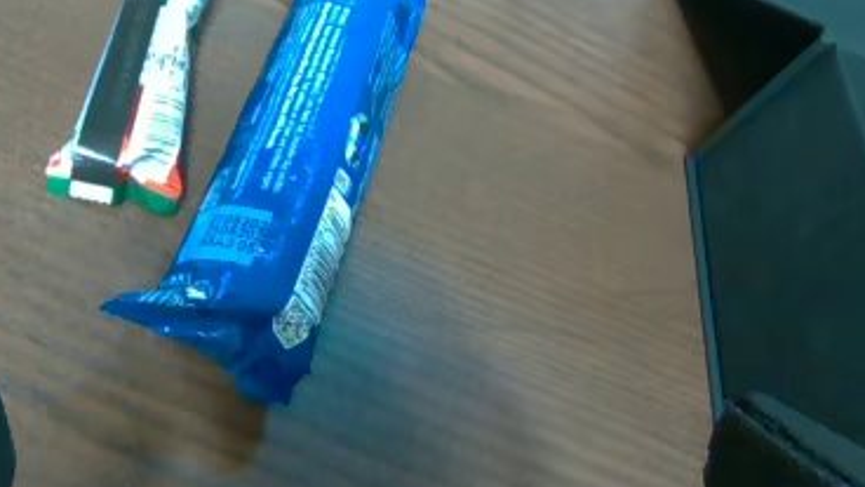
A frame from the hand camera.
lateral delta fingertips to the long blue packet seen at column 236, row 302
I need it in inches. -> 1.1 inches to the left to line up with the long blue packet seen at column 236, row 302.
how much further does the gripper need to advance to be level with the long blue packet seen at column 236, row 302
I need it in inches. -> Close to 3.2 inches.
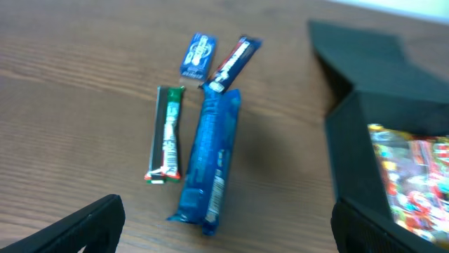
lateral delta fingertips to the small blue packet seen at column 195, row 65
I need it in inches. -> 1.8 inches to the left to line up with the small blue packet seen at column 195, row 65.
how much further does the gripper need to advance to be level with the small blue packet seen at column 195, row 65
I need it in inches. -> Close to 10.5 inches.
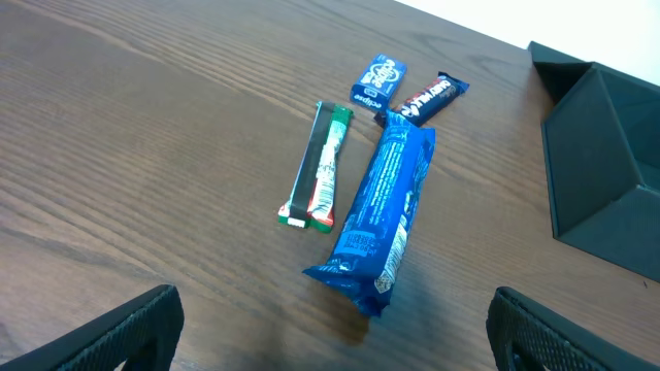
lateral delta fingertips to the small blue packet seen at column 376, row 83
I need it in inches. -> 1.8 inches to the right to line up with the small blue packet seen at column 376, row 83.
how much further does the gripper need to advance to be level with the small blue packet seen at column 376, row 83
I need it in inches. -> Close to 11.0 inches.
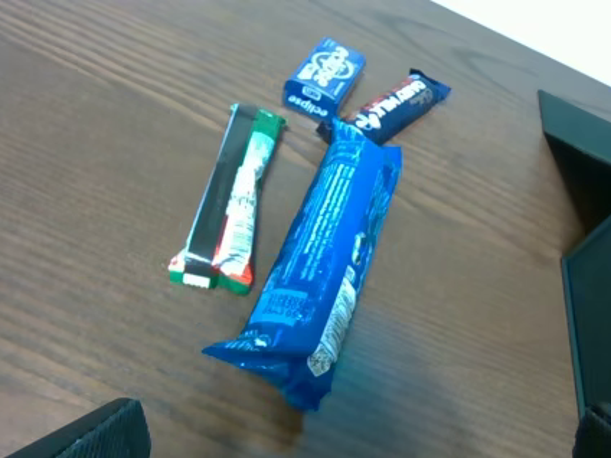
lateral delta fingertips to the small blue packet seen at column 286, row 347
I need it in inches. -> 1.1 inches to the left to line up with the small blue packet seen at column 286, row 347.
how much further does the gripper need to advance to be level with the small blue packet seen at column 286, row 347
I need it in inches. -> Close to 3.2 inches.
